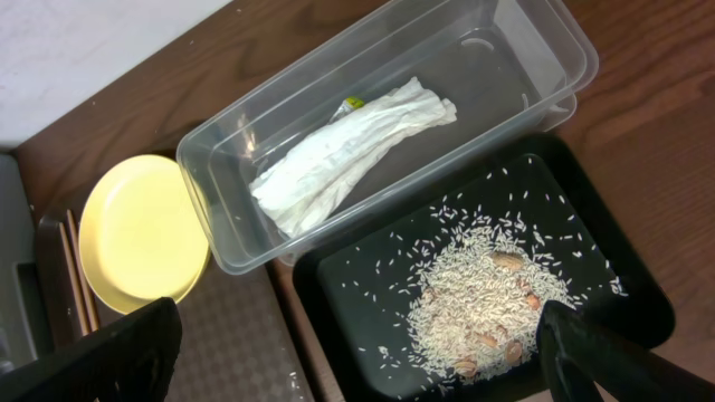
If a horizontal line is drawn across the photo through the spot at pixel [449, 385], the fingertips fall above it.
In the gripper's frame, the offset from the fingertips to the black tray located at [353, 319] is 0.2 cm to the left, 19.0 cm down and 21.0 cm forward.
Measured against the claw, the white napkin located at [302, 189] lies left.
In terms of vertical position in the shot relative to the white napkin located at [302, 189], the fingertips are further down.
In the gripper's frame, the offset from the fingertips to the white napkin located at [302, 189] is 5.2 cm to the left, 6.5 cm down and 25.0 cm forward.
